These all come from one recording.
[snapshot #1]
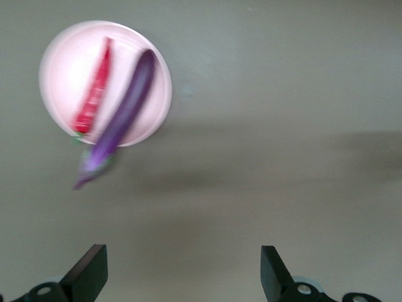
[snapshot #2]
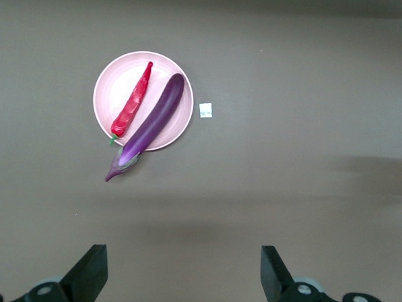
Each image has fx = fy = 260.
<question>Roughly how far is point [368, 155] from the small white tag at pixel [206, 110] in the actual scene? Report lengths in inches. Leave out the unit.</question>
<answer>14.8</answer>
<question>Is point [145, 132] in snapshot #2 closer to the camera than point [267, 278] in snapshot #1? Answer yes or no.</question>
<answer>no</answer>
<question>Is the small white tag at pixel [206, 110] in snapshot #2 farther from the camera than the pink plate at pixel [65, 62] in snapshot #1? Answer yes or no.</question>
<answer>yes</answer>
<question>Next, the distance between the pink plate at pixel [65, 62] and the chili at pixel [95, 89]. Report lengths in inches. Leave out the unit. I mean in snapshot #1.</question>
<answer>2.7</answer>
